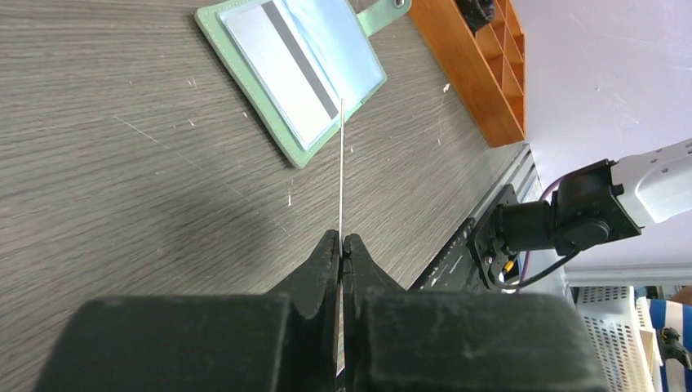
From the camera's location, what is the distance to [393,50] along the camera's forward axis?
1.163 feet

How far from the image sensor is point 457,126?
1.455 feet

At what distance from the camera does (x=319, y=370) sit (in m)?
0.058

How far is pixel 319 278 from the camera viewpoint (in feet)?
0.306

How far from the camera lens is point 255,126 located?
21.1 centimetres

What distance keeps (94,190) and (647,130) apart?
771 millimetres

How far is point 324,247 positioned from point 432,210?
0.838ft

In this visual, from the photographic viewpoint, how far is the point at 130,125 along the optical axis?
0.159 meters

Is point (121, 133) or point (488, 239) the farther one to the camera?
point (488, 239)

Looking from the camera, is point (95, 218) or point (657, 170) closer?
point (95, 218)

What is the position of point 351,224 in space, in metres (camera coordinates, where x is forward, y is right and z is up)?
(0.260, 0.004, -0.020)

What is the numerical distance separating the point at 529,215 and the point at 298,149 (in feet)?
1.099

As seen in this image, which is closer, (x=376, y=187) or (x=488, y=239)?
(x=376, y=187)

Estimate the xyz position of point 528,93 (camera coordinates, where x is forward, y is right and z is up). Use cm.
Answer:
(66.9, 34.9, 20.0)

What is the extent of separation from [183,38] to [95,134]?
71 millimetres

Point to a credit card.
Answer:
(340, 164)

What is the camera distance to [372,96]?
312 mm

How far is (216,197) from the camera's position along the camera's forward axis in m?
0.184
